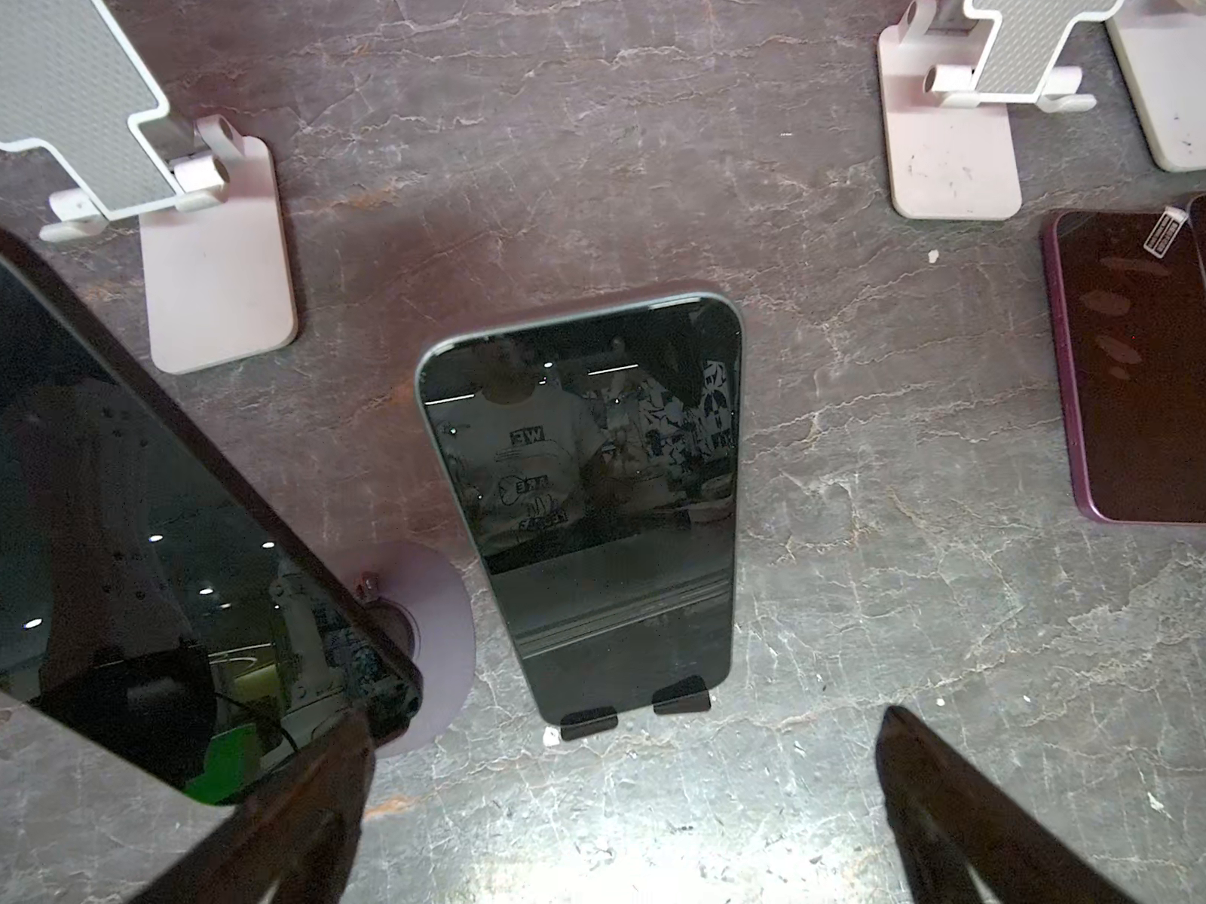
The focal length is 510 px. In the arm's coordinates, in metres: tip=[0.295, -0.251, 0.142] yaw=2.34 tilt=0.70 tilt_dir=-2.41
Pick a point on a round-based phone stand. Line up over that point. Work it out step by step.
Round-based phone stand: pixel (416, 600)
Going straight down, the gripper lands at: (618, 666)
Error right in the picture ≈ -0.089 m
Error up in the picture ≈ 0.018 m
Picture right, in the arm's axes = (cos(yaw), sin(yaw)) = (cos(2.34), sin(2.34)) = (-0.696, 0.718)
Picture up, in the arm's axes = (-sin(yaw), cos(yaw)) = (-0.718, -0.696)
Move = error right × picture right + error up × picture up = -0.089 × (-0.696, 0.718) + 0.018 × (-0.718, -0.696) = (0.049, -0.076) m
Target = tip + move = (0.295, -0.251) + (0.049, -0.076) = (0.344, -0.327) m
Distance to move = √(0.049² + (-0.076)²) = 0.090 m
Lined up to begin with (within 0.02 m)? 0.090 ≥ 0.02, so no
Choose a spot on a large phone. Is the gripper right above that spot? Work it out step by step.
Large phone: pixel (582, 412)
Going straight down, the gripper lands at: (618, 666)
Error right in the picture ≈ -0.009 m
Error up in the picture ≈ 0.061 m
Picture right, in the arm's axes = (cos(yaw), sin(yaw)) = (cos(2.34), sin(2.34)) = (-0.696, 0.718)
Picture up, in the arm's axes = (-sin(yaw), cos(yaw)) = (-0.718, -0.696)
Move = error right × picture right + error up × picture up = -0.009 × (-0.696, 0.718) + 0.061 × (-0.718, -0.696) = (-0.038, -0.049) m
Target = tip + move = (0.295, -0.251) + (-0.038, -0.049) = (0.257, -0.300) m
Distance to move = √((-0.038)² + (-0.049)²) = 0.062 m
Lined up (within 0.02 m)? 0.062 ≥ 0.02, so no
